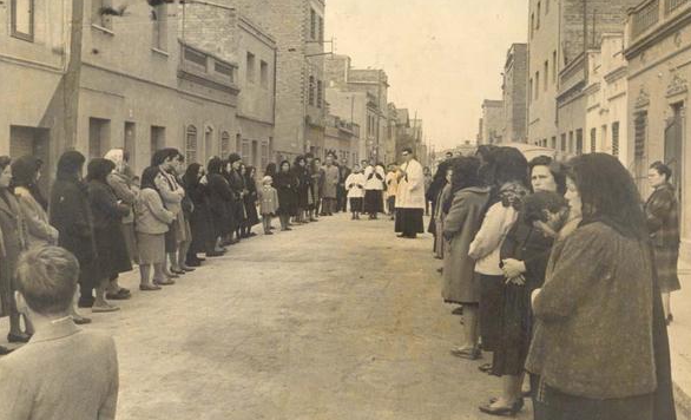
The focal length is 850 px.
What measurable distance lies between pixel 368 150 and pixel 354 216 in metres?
42.3

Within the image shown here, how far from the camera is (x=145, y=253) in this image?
10315mm

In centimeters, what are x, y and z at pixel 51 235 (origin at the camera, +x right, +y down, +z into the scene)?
(-260, 22, 746)

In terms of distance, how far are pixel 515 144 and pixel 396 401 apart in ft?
33.8

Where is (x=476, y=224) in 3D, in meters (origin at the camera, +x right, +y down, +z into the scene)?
(1.06, 0.12, 6.83)

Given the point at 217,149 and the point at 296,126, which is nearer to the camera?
the point at 217,149

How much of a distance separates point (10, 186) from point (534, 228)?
4.83 m

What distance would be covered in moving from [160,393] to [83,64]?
10338 millimetres

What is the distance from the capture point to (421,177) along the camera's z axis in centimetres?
1759

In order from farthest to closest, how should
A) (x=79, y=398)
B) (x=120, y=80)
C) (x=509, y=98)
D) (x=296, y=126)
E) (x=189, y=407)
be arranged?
1. (x=509, y=98)
2. (x=296, y=126)
3. (x=120, y=80)
4. (x=189, y=407)
5. (x=79, y=398)

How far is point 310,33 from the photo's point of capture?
37.5m

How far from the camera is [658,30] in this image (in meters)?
13.9

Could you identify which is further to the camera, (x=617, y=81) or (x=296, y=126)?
(x=296, y=126)

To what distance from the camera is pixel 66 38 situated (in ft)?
45.4

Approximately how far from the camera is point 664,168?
26.1 feet

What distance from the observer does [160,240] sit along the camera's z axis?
10457mm

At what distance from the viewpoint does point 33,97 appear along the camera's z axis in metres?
13.0

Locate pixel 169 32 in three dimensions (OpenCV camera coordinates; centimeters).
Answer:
(-411, -414, 1966)

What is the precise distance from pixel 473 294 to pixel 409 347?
0.99 metres

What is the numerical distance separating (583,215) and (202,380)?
3.47 m

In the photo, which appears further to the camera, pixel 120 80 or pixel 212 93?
pixel 212 93

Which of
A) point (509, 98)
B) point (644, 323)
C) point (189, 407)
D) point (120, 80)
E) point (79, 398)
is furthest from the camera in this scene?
point (509, 98)

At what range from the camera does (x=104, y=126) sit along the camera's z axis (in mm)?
16073
